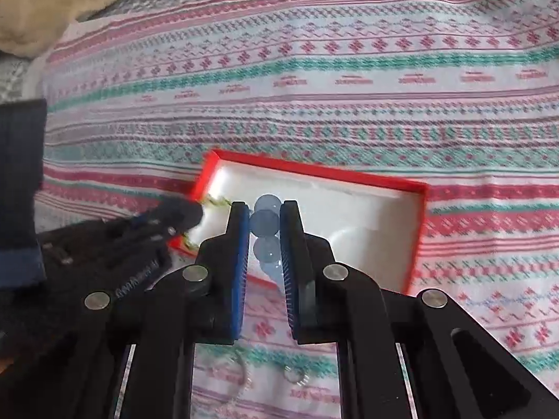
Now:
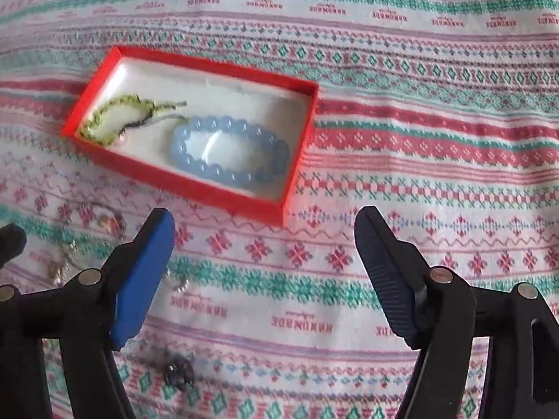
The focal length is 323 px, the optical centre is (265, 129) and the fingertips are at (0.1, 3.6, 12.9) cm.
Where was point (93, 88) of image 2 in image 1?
[196, 196]
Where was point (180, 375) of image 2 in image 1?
out of view
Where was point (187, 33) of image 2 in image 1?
[280, 122]
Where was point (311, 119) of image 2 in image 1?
[421, 214]
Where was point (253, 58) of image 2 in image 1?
[353, 146]
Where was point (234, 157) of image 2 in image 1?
[352, 262]
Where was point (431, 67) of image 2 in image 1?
[522, 129]
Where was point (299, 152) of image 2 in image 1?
[414, 250]
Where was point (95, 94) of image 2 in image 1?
[199, 202]
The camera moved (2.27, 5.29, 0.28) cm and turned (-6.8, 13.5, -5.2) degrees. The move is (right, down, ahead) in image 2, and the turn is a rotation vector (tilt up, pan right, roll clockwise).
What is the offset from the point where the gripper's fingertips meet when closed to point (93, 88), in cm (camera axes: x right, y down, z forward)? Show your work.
In image 1: (196, 196)
Lens distortion: too large to triangulate
Depth ≈ 24.1 cm
Right of the camera ≈ -14.4 cm
Down from the camera ≈ -3.4 cm
Offset = (right, down, depth) - fingertips = (-14.4, -3.4, 24.1) - (0.1, 3.6, 12.9) = (-14.5, -7.0, 11.2) cm
Would closing now pinch that exact spot? no
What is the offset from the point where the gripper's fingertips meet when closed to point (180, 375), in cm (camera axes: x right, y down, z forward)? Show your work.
In image 1: out of view, so can't triangulate
Depth ≈ 15.9 cm
Right of the camera ≈ -5.5 cm
Down from the camera ≈ 16.0 cm
Offset = (right, down, depth) - fingertips = (-5.5, 16.0, 15.9) - (0.1, 3.6, 12.9) = (-5.6, 12.4, 3.0) cm
Would closing now pinch that exact spot? no
